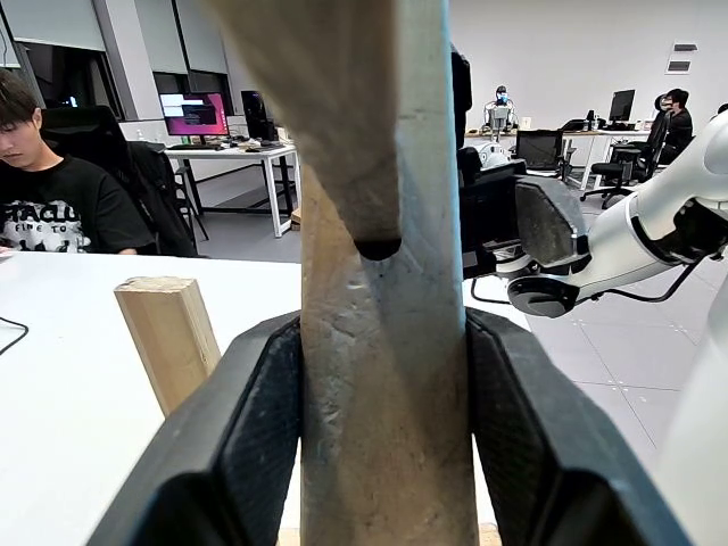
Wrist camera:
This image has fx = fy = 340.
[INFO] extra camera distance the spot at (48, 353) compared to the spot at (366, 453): 0.41 m.
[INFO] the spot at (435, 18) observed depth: 0.08 m.
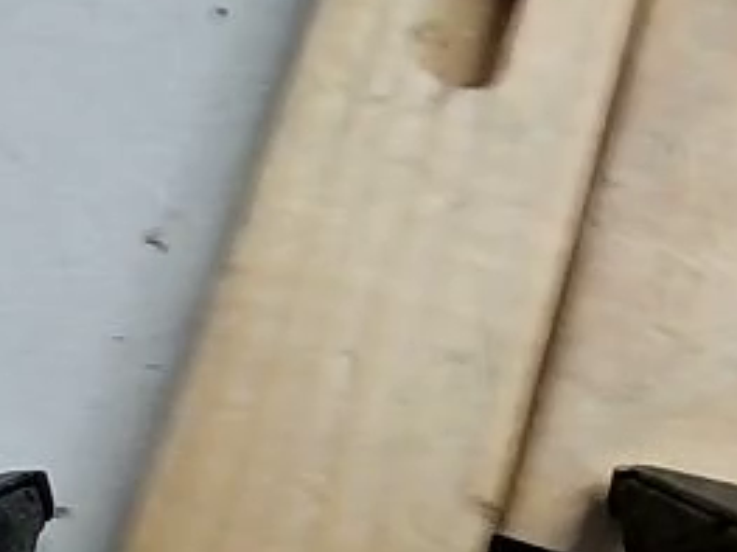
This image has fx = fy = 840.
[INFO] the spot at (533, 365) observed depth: 0.10 m.
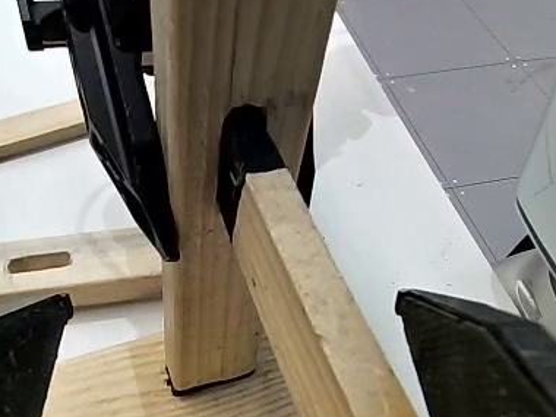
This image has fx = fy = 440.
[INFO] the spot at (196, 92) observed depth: 0.11 m.
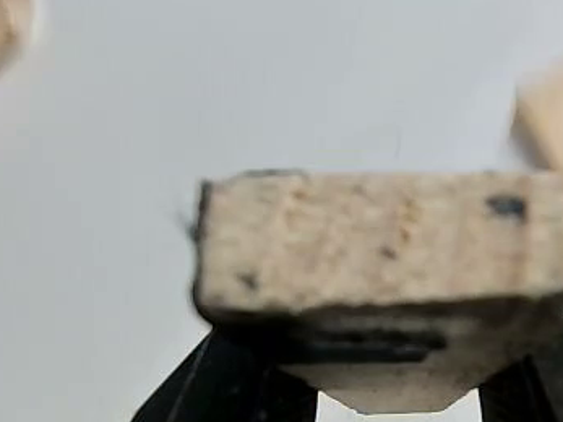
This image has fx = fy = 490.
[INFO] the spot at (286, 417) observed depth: 0.07 m.
